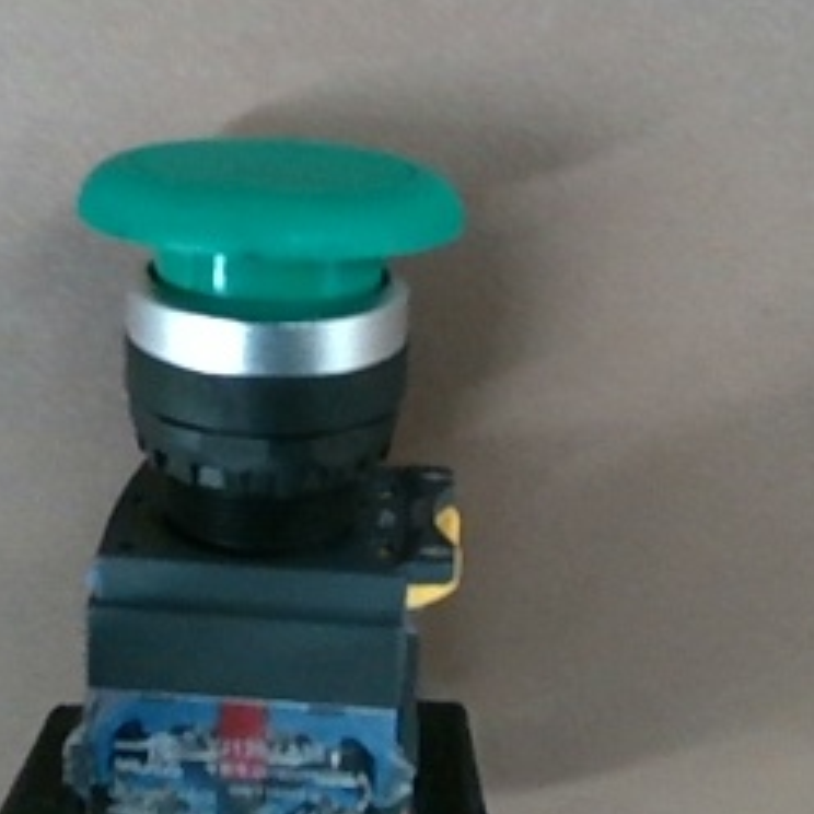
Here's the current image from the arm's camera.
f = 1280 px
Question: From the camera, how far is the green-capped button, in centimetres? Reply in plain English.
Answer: From the lens, the green-capped button is about 11.8cm away.

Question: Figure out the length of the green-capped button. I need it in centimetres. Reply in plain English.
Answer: The maximum extent of the green-capped button is roughly 3.6cm.

